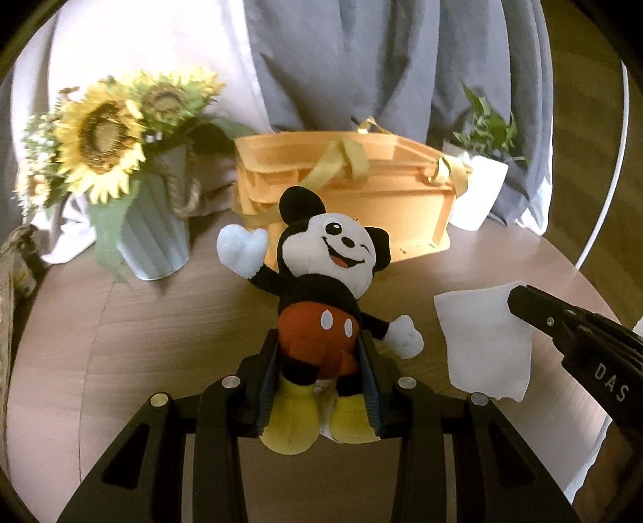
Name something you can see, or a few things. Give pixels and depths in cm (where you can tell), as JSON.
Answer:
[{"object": "cloth", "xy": [484, 342]}, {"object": "doll", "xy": [326, 306], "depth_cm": 11.6}]

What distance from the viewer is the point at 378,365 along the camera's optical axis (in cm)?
9.2

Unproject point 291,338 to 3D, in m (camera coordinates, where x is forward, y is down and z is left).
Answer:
(0.107, 0.029, 0.012)

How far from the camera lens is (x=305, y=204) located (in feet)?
0.551

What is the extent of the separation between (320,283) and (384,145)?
1.195 feet

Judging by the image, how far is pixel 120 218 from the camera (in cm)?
14.1

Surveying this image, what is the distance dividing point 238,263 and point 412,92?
43.7 centimetres

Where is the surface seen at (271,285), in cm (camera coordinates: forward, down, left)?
(12.6, 0.6, 2.4)

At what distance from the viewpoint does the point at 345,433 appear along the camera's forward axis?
0.091m

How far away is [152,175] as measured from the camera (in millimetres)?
195

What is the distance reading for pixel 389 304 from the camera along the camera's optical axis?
271 mm

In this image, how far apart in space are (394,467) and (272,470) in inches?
3.67

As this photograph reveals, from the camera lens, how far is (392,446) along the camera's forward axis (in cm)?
15.5

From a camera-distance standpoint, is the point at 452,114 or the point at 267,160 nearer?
the point at 267,160

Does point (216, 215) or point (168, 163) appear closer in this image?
point (168, 163)

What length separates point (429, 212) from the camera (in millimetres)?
299

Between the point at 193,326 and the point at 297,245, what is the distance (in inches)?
6.84
